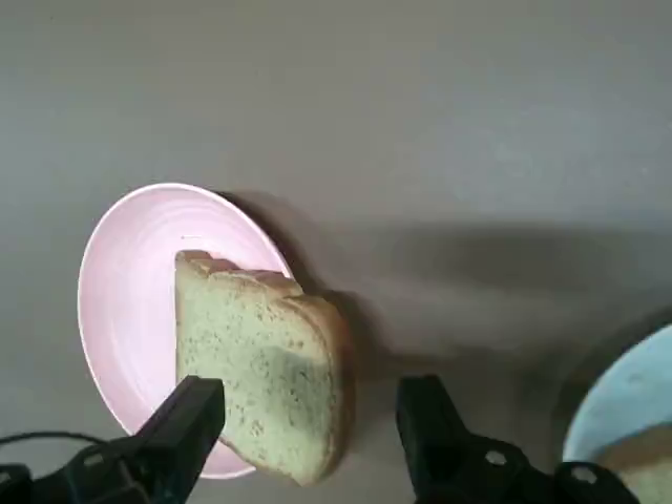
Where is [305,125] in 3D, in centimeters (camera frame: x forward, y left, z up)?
(24.1, 2.0, 7.8)

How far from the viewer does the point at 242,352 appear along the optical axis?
227mm

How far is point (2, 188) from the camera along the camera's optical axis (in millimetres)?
370

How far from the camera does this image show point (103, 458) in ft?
0.297

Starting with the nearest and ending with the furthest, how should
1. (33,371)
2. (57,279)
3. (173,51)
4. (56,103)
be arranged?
(173,51) → (56,103) → (57,279) → (33,371)

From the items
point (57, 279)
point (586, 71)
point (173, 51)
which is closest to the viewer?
point (586, 71)

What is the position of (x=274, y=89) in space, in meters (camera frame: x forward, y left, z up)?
(0.246, 0.039, 0.101)

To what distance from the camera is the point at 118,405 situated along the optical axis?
30.6 centimetres

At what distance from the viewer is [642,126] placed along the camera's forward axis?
0.578ft

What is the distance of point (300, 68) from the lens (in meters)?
0.237

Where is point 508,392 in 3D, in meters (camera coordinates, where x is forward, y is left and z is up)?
(0.213, -0.089, -0.072)

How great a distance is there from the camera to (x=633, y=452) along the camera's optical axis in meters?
0.179

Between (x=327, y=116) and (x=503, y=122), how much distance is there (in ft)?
0.315

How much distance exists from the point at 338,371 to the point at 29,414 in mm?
382

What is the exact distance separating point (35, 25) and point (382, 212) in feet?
1.074

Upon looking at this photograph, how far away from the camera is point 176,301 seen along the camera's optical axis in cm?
26.3

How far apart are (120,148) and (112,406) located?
0.195 meters

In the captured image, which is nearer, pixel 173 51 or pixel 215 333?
pixel 215 333

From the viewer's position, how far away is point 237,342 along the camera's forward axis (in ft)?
0.751

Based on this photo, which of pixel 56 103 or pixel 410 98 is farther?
pixel 56 103

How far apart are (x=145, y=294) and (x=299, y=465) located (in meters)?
0.176

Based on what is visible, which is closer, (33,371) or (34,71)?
(34,71)

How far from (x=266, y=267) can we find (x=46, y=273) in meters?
0.244
